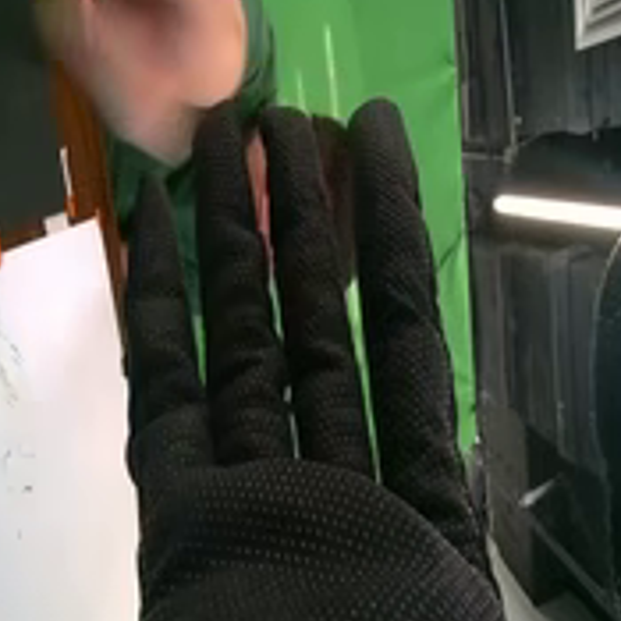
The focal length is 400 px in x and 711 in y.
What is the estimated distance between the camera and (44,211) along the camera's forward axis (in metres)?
0.312

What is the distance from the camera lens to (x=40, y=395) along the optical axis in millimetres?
275

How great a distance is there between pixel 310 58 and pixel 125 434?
1185 mm

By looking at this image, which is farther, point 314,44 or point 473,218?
point 473,218

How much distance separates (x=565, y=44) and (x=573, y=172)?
0.446m

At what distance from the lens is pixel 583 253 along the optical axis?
8.161 ft

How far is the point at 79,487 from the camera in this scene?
31.8 centimetres

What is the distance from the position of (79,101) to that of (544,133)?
9.423 feet

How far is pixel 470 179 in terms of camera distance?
337.7 centimetres

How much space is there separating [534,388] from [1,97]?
3.409 m

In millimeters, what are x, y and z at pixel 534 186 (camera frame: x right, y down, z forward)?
(1540, -485, 2799)

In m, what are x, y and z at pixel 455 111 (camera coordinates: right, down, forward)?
(0.586, -0.453, 1.625)

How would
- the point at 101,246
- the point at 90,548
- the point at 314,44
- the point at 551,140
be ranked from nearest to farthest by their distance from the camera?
the point at 90,548
the point at 101,246
the point at 314,44
the point at 551,140

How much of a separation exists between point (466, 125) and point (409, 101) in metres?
1.993

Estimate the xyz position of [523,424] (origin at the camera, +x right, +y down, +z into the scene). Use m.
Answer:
(1.785, 0.535, 3.446)

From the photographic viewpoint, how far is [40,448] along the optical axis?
0.268m

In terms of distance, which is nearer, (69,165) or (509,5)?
(69,165)

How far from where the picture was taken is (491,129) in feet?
10.006

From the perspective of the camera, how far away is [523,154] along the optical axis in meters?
2.821

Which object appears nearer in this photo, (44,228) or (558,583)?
(44,228)

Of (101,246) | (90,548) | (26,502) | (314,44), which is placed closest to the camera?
(26,502)

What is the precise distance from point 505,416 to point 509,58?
1808 millimetres

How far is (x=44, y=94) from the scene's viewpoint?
0.337m
